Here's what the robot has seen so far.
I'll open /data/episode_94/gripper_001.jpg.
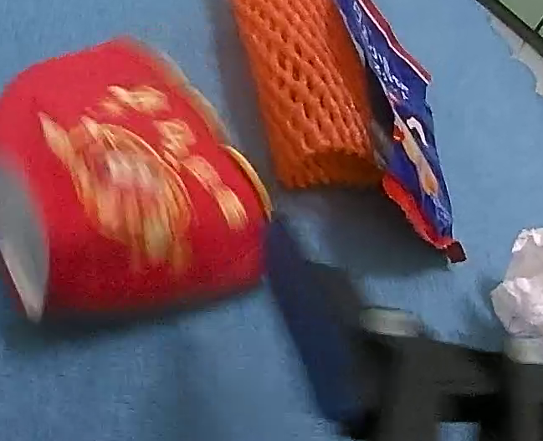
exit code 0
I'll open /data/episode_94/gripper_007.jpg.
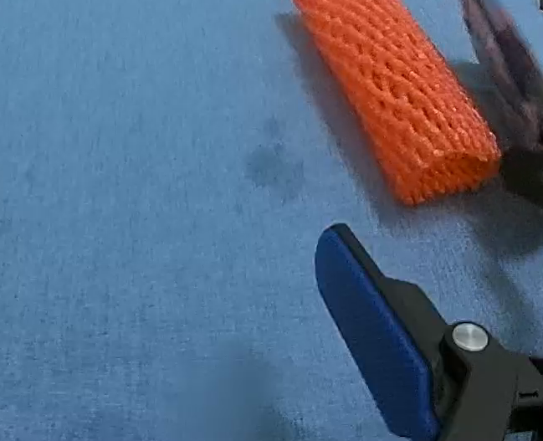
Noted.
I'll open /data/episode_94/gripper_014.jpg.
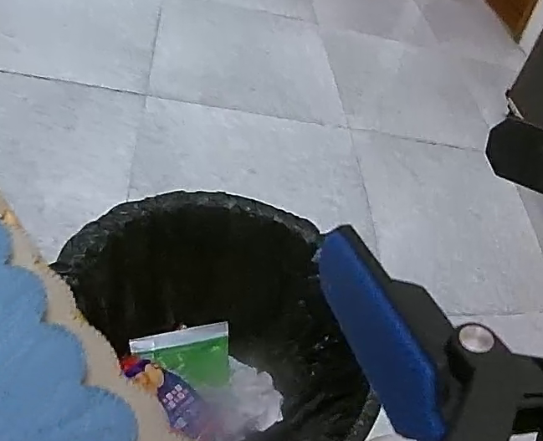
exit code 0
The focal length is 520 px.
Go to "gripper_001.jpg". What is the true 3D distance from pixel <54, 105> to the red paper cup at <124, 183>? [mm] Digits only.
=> 27
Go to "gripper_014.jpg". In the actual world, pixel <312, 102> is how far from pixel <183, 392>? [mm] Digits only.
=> 846
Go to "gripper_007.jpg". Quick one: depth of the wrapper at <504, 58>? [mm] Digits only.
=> 208
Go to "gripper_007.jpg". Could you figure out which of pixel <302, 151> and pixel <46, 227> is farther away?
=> pixel <302, 151>
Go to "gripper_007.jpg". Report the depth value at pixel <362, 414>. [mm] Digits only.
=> 146
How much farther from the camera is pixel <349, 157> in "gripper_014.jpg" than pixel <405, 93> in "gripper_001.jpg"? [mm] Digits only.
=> 913
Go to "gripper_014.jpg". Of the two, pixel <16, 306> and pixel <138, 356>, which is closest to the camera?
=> pixel <16, 306>
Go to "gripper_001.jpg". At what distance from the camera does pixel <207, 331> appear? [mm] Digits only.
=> 158
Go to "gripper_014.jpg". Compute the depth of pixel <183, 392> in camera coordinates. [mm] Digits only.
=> 595
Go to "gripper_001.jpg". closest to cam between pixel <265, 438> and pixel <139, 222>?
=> pixel <139, 222>
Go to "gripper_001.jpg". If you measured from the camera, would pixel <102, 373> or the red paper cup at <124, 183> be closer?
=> red paper cup at <124, 183>
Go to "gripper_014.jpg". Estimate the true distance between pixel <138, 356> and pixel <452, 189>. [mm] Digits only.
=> 874
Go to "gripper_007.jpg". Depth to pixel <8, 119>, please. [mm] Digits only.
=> 168
